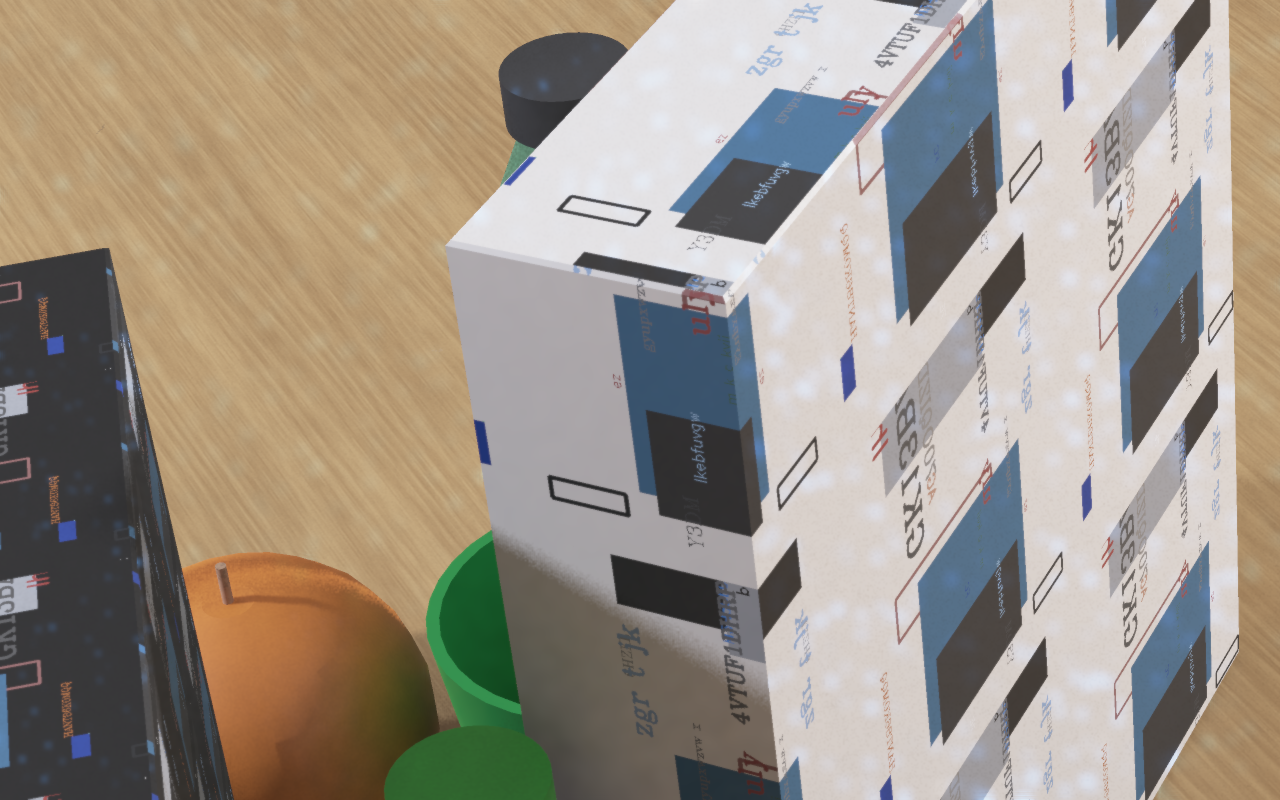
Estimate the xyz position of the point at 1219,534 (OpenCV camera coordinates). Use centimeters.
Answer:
(13.5, 3.1, 87.5)

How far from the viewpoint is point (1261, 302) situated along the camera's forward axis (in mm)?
1028

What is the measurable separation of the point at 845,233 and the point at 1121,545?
192 millimetres

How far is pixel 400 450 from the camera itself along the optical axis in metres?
1.014

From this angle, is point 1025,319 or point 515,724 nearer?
point 1025,319

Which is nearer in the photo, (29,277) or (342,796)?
(29,277)

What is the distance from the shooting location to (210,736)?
0.735 meters

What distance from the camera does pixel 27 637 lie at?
0.604 meters

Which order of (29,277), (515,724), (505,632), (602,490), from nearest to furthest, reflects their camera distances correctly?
1. (602,490)
2. (29,277)
3. (515,724)
4. (505,632)

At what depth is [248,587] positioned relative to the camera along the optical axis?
846 millimetres

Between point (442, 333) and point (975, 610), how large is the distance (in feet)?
1.139

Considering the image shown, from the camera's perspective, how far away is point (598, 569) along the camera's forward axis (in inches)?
25.83

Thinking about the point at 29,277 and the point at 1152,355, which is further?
the point at 1152,355

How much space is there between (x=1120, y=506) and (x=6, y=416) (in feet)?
0.862

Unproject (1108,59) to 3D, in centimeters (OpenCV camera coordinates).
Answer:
(9.3, -6.8, 74.4)

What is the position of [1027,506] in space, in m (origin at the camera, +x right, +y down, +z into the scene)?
(0.078, 0.021, 0.753)

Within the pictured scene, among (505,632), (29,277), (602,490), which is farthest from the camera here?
(505,632)

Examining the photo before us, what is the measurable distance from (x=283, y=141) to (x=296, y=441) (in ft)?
0.520

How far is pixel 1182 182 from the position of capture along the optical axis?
800 mm

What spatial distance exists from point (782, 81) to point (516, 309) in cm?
6.8

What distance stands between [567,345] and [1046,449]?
0.527 ft

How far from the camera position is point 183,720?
662 millimetres

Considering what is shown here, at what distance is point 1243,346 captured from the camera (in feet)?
3.320
